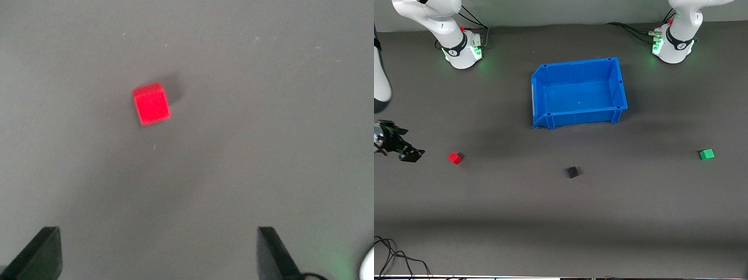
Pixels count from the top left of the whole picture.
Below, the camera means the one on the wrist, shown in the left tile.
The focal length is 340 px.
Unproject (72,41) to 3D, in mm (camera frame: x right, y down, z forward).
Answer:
(-131, -112, 370)

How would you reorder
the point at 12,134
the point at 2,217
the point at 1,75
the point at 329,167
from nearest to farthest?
the point at 1,75
the point at 12,134
the point at 2,217
the point at 329,167

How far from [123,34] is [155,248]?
313 mm

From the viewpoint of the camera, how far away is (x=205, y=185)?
0.48 meters

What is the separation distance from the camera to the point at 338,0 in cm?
41.4

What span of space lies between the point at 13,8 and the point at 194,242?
398 mm

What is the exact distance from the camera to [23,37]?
0.36 m

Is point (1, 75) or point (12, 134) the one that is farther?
point (12, 134)

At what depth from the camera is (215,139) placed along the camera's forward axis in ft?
1.50

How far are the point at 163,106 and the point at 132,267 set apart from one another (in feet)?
0.89

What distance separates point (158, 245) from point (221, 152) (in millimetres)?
172

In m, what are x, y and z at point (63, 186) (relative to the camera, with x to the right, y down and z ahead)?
(-0.163, 0.061, 0.437)

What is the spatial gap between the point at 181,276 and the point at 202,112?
0.900 ft

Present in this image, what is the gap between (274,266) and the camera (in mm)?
123

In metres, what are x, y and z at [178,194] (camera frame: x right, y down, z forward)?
(-0.013, 0.078, 0.479)

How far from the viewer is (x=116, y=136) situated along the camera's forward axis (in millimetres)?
425

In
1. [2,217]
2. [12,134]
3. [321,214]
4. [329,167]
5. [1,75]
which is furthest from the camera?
[321,214]

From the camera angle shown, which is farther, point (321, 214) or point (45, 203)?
point (321, 214)

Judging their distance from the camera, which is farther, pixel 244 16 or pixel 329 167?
pixel 329 167

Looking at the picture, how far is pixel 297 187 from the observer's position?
1.691 ft

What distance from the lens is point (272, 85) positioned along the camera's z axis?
17.39 inches

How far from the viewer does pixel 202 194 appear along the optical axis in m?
0.49

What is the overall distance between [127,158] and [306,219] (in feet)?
1.00
